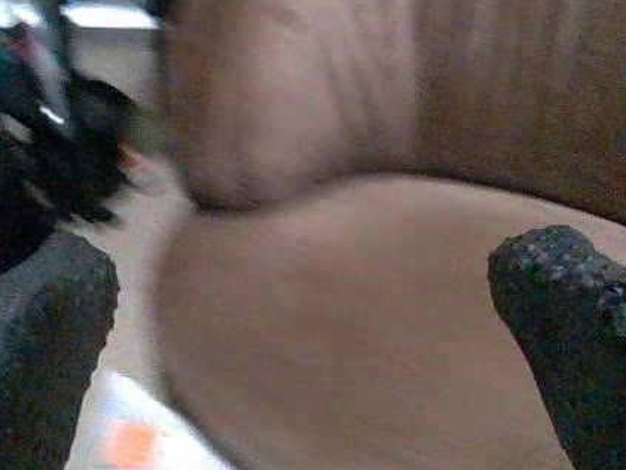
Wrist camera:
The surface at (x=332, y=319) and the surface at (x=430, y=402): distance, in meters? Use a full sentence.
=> distance from the surface at (x=332, y=319) to the surface at (x=430, y=402) is roughly 0.122 metres
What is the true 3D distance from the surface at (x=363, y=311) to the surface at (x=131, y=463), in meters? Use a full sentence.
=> Taking depth into account, the surface at (x=363, y=311) and the surface at (x=131, y=463) are 0.259 metres apart.
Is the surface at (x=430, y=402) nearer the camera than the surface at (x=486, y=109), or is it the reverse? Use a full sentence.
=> Between the surface at (x=430, y=402) and the surface at (x=486, y=109), the one closer to the camera is the surface at (x=430, y=402).
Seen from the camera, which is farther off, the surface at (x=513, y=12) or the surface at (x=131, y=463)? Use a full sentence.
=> Of the surface at (x=513, y=12) and the surface at (x=131, y=463), the more distant from the viewpoint is the surface at (x=513, y=12).
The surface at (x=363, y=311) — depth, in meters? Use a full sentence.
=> Looking through the camera, the surface at (x=363, y=311) is about 0.610 metres away.
